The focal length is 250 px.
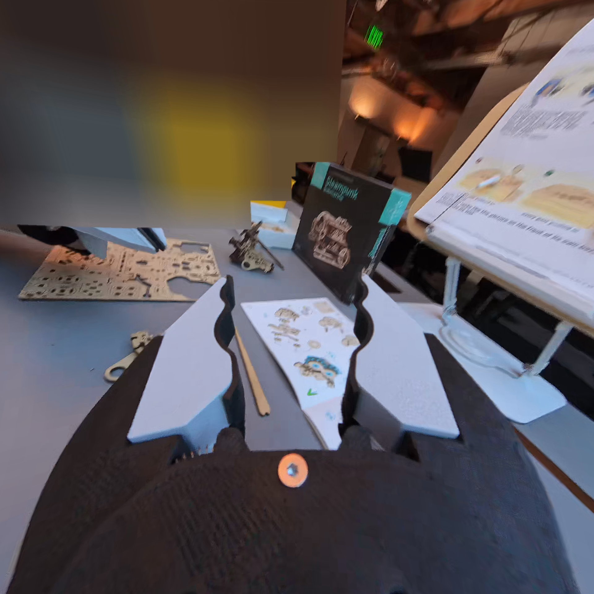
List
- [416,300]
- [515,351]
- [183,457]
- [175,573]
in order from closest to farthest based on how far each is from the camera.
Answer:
[175,573]
[183,457]
[416,300]
[515,351]

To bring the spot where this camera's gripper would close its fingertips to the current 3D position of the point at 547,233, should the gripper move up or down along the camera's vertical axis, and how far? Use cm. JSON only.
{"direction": "up", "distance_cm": 5.4}

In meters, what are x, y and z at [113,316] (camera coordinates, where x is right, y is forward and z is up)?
(-0.171, 0.232, -0.018)

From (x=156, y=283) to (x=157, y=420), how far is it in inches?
10.39

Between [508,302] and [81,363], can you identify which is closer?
[81,363]

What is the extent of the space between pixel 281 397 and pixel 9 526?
155 millimetres

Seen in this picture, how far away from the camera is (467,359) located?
35.6cm

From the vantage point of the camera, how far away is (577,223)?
0.248 metres

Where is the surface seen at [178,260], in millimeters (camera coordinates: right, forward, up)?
(-165, 347, 51)

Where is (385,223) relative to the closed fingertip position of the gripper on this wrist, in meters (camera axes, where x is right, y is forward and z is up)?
(0.115, 0.169, 0.082)

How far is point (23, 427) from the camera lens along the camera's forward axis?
0.471 ft

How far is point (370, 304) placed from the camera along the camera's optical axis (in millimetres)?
105

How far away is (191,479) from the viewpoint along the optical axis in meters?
0.049

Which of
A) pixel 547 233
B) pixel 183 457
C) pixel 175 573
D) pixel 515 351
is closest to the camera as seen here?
pixel 175 573

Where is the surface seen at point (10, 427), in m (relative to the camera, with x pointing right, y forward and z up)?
(-0.163, 0.142, -0.075)

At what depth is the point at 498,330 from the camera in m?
1.108

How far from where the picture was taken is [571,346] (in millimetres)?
923

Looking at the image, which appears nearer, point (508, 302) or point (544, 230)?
point (544, 230)

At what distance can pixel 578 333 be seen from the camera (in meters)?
0.912

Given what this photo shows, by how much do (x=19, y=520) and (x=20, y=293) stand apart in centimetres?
18.7

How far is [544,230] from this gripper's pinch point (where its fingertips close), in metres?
0.293

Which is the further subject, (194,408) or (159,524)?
(194,408)

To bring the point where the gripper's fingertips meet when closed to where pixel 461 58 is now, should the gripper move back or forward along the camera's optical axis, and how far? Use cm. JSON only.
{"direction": "forward", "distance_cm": 396.1}

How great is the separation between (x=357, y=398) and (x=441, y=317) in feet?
1.476

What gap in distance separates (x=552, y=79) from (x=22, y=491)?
1.982ft

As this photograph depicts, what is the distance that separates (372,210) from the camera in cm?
33.3

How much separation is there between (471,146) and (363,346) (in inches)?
16.66
